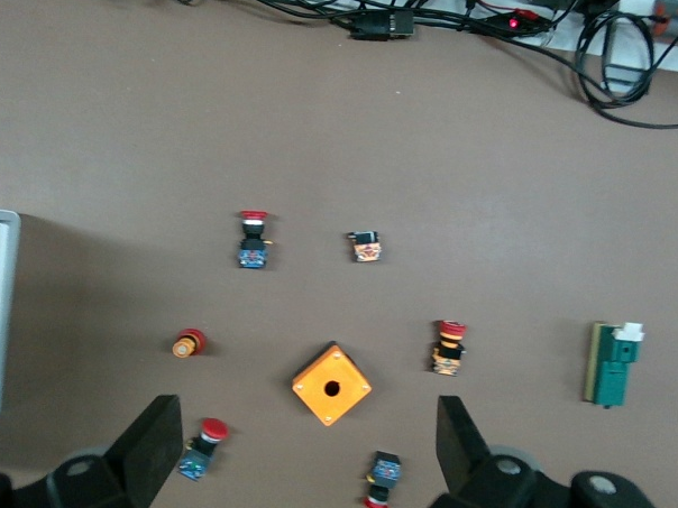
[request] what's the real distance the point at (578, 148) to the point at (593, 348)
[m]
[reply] 0.308
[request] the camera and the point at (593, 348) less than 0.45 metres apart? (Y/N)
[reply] N
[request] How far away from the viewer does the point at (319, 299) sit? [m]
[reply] 0.630
